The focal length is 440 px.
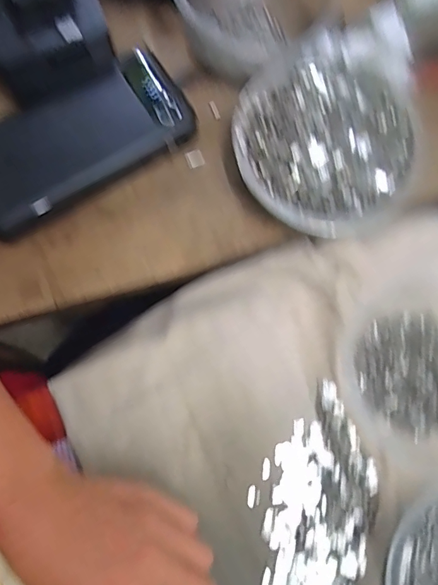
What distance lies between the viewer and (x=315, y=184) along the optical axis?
0.30 metres

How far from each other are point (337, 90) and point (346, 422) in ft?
0.74

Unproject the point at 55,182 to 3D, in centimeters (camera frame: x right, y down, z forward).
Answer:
(-10.5, -6.9, 28.7)

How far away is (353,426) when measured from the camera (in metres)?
0.30

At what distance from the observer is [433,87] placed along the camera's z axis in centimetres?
33.2

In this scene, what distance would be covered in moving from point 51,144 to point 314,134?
6.89 inches

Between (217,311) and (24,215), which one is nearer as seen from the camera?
(24,215)

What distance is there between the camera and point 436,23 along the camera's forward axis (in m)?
0.33

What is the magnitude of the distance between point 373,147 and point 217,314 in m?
0.15

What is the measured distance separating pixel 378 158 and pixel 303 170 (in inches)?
2.03

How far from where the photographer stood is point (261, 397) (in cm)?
29.9

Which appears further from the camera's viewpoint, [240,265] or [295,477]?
[240,265]

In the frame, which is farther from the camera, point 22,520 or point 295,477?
point 295,477

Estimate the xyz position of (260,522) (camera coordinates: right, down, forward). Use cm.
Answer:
(2.7, 14.9, 27.3)

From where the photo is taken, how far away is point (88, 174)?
0.956 feet

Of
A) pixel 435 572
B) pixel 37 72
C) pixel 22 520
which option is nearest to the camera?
pixel 22 520

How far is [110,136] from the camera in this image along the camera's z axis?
299 mm

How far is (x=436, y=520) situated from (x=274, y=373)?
0.432 feet

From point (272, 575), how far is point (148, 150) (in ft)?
0.94

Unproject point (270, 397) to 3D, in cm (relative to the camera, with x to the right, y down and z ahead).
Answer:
(3.5, 7.3, 29.8)

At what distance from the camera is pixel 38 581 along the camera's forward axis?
0.20 metres

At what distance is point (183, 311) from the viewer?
334 millimetres

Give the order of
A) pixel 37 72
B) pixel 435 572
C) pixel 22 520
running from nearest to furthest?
pixel 22 520
pixel 435 572
pixel 37 72
